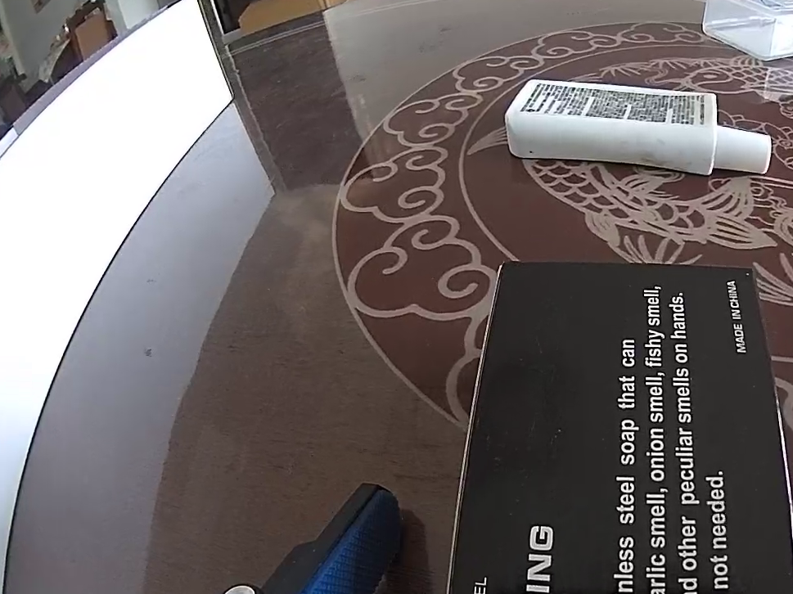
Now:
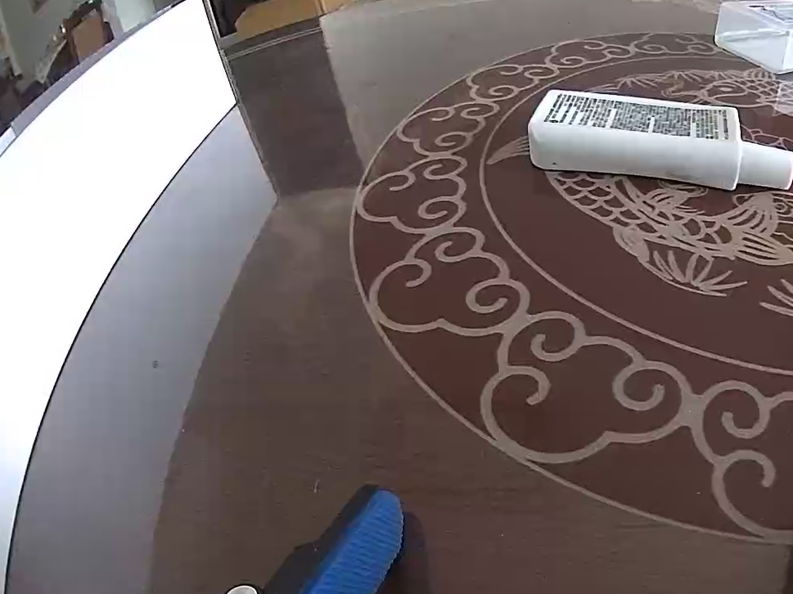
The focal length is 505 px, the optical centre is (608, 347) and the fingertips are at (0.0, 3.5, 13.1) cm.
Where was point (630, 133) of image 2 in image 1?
[606, 120]
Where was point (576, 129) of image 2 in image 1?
[552, 118]
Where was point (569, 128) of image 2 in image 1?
[545, 116]
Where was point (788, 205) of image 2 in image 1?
[765, 189]
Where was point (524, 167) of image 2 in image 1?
[503, 156]
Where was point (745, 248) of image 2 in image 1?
[718, 232]
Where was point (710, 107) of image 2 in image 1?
[689, 93]
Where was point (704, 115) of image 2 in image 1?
[681, 101]
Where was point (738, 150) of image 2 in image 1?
[713, 135]
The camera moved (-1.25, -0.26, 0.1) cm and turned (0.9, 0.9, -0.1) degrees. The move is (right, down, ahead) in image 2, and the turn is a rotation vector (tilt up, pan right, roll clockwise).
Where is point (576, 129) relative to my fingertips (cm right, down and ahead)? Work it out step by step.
Match in image 1: (552, 118)
Lens distortion: too large to triangulate
Depth by eye ≈ 18.5 cm
Right of the camera ≈ -1.2 cm
Down from the camera ≈ -8.6 cm
Offset = (right, down, depth) - fingertips = (-1.2, -8.6, 18.5) - (0.0, 3.5, 13.1) = (-1.2, -12.1, 5.4) cm
If I closed now, would that point be between the fingertips? no
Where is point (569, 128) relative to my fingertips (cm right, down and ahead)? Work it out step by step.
Match in image 1: (545, 116)
Lens distortion: too large to triangulate
Depth by eye ≈ 18.5 cm
Right of the camera ≈ -1.5 cm
Down from the camera ≈ -8.7 cm
Offset = (right, down, depth) - fingertips = (-1.5, -8.7, 18.5) - (0.0, 3.5, 13.1) = (-1.5, -12.2, 5.4) cm
If I closed now, would that point be between the fingertips? no
